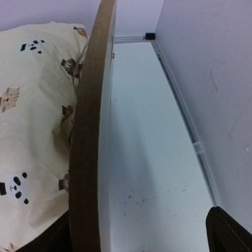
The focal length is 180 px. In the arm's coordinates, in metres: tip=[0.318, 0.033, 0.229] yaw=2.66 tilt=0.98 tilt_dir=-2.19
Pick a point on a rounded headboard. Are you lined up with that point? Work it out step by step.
Rounded headboard: pixel (92, 131)
Where the gripper would land if lowered straight down: (121, 217)
Gap right in the picture: about -0.028 m
Gap up in the picture: about 0.029 m
Picture right, in the arm's axes = (cos(yaw), sin(yaw)) = (cos(2.66), sin(2.66)) = (-0.886, 0.463)
Picture up, in the arm's axes = (-sin(yaw), cos(yaw)) = (-0.463, -0.886)
Move = gap right * picture right + gap up * picture up = -0.028 * (-0.886, 0.463) + 0.029 * (-0.463, -0.886) = (0.011, -0.039) m
Target = tip + move = (0.318, 0.033) + (0.011, -0.039) = (0.329, -0.006) m
Distance to move = sqrt(0.011^2 + (-0.039)^2) = 0.041 m
Lined up (within 0.02 m)? 0.041 >= 0.02, so no
